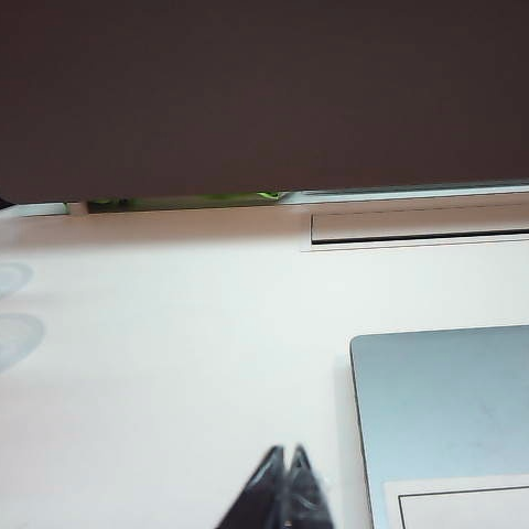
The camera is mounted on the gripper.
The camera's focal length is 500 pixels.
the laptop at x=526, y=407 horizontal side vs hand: Right
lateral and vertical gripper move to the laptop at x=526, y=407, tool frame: Right by 12.1 centimetres / down by 14.1 centimetres
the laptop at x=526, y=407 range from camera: 30.1 centimetres
